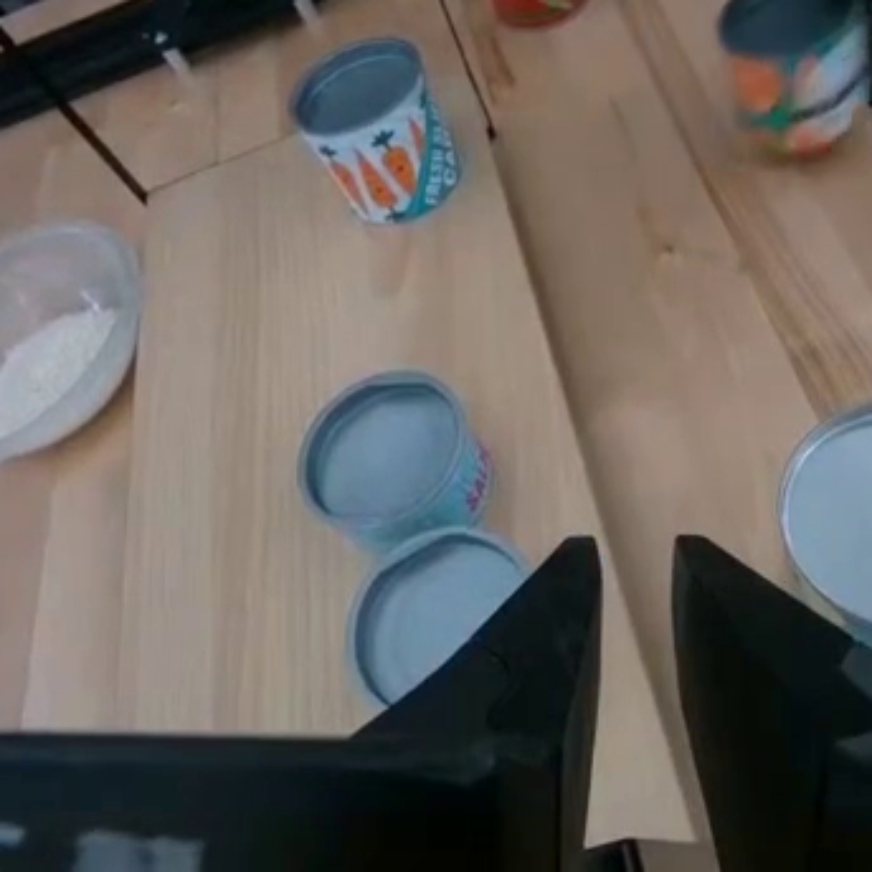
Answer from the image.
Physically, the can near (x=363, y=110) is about 83 millimeters in length.
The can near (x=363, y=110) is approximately 57 millimeters in width.
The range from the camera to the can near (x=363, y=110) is 362 millimeters.
